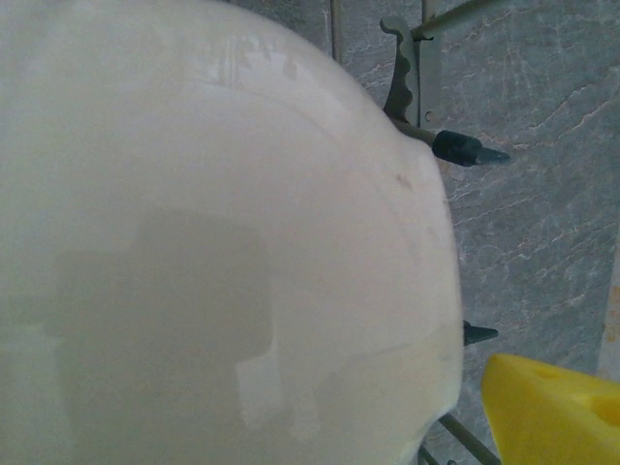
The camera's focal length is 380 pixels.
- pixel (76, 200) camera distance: 6.3 centimeters.
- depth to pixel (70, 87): 6.3 centimeters.
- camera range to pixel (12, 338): 6.0 centimeters.
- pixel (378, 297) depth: 8.0 centimeters.
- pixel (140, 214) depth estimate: 6.7 centimeters.
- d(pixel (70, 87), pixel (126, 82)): 0.9 centimeters.
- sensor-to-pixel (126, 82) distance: 6.6 centimeters.
